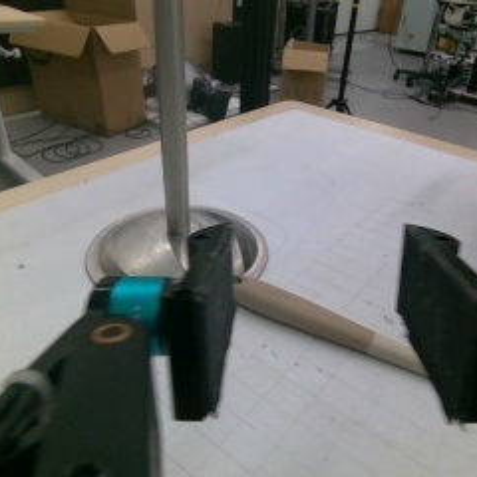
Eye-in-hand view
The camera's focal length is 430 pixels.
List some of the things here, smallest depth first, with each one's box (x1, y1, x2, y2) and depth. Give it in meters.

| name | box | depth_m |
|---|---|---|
| metal pole | [153, 0, 191, 246] | 0.276 |
| metal bowl | [87, 207, 268, 282] | 0.359 |
| cardboard box | [10, 10, 149, 135] | 2.038 |
| cardboard box | [280, 40, 330, 105] | 2.686 |

